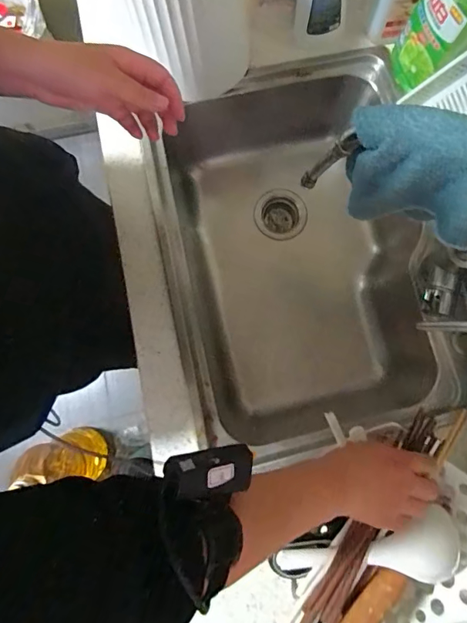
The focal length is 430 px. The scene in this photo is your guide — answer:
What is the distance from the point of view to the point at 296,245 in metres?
0.983

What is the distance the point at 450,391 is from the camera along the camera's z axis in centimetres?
62.1

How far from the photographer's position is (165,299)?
63.9 cm

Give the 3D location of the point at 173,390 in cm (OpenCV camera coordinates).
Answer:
(-8.1, 10.1, 63.0)

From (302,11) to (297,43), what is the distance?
0.049 m

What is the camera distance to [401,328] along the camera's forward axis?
30.47 inches

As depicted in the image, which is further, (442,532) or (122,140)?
(122,140)

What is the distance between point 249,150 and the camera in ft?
2.636

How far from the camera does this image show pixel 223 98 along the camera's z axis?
672 millimetres

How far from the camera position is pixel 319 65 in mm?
655

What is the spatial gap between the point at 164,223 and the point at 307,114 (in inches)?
14.20

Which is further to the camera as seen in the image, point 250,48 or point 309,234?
point 309,234

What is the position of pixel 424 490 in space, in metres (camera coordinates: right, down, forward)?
(0.205, 0.185, 0.479)

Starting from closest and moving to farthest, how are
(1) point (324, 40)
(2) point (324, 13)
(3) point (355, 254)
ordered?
(2) point (324, 13) → (1) point (324, 40) → (3) point (355, 254)

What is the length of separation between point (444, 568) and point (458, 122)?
1.592ft

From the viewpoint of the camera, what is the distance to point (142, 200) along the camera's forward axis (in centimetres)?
65.5

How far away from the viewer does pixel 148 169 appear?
0.655 meters

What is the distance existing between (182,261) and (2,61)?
35.8 centimetres

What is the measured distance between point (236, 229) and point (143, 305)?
430 millimetres

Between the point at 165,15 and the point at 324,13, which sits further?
the point at 324,13

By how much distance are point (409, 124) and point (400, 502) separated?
37.9 cm

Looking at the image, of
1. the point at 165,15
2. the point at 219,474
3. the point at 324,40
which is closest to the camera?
the point at 219,474

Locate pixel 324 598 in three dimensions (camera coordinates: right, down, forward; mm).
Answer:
(101, 300, 512)
